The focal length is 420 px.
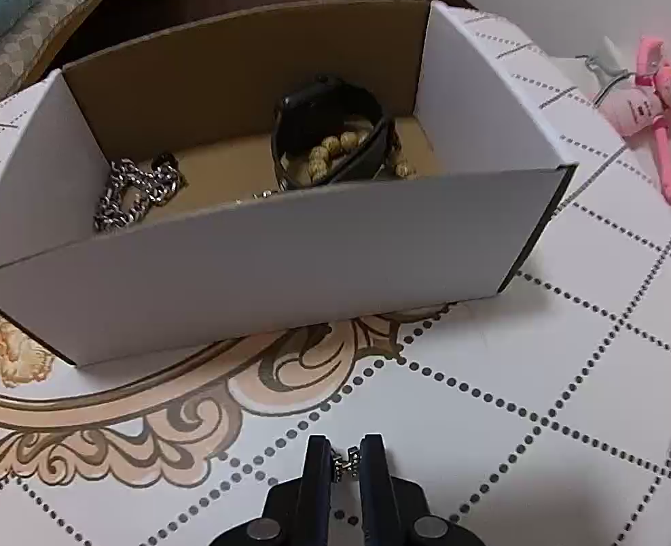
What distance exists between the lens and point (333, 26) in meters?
0.165

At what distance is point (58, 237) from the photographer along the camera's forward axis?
0.461 ft

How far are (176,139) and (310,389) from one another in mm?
145

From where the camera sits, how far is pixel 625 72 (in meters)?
0.558

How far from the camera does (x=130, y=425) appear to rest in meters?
0.131

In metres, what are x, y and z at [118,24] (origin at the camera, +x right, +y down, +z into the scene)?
(-0.907, -1.100, 1.375)

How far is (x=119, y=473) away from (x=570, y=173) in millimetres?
173

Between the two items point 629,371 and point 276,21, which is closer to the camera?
point 629,371

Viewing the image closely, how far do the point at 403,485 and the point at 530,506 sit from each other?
6.3 centimetres

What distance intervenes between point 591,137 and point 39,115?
290 millimetres

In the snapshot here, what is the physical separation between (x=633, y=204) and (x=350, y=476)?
20.4cm

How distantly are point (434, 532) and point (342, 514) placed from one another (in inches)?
2.23

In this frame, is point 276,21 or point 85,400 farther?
point 276,21

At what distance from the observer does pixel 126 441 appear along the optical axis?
0.127m

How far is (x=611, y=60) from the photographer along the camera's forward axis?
61.7 cm

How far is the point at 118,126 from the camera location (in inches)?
7.11

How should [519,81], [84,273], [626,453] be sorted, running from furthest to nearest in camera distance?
[519,81], [626,453], [84,273]

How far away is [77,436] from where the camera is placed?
0.128m

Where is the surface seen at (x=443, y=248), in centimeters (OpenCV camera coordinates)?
(3.2, -0.8, 12.1)

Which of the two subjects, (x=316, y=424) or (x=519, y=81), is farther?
(x=519, y=81)

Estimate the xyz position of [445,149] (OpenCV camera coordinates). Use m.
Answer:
(0.050, -0.058, 0.182)

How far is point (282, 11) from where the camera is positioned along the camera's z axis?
15.5 cm

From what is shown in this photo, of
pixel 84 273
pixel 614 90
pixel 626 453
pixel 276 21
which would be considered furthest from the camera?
pixel 614 90
